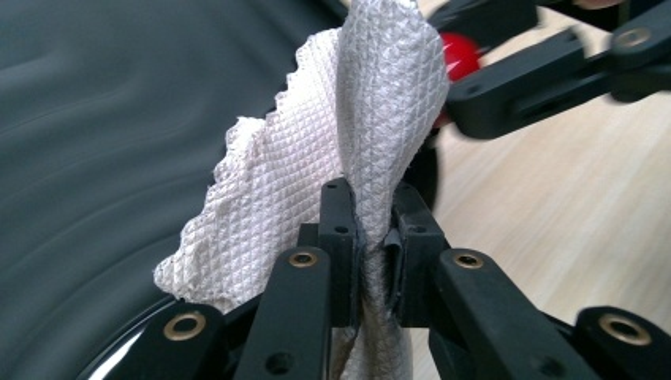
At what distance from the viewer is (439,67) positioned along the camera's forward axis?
0.262 ft

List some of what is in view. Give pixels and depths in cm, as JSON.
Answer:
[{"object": "white textured cloth", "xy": [348, 143], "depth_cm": 9.5}]

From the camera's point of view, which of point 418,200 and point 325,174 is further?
point 325,174

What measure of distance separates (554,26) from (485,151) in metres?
0.218

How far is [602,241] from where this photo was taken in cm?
24.1

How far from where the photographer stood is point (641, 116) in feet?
1.016

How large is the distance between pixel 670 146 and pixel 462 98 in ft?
1.029

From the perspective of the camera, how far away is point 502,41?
0.429 ft

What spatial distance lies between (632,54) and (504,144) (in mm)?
223

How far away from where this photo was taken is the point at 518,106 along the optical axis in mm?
99

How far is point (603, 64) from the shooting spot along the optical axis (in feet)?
0.283

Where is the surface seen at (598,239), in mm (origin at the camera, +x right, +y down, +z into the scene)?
(187, 35, 241)

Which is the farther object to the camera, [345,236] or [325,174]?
[325,174]

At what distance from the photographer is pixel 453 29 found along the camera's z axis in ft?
0.415

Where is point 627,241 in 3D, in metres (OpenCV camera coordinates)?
(0.207, 0.036, 0.241)

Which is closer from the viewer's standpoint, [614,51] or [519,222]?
[614,51]

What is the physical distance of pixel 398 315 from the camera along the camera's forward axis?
83 mm

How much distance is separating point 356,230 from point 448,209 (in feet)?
0.607
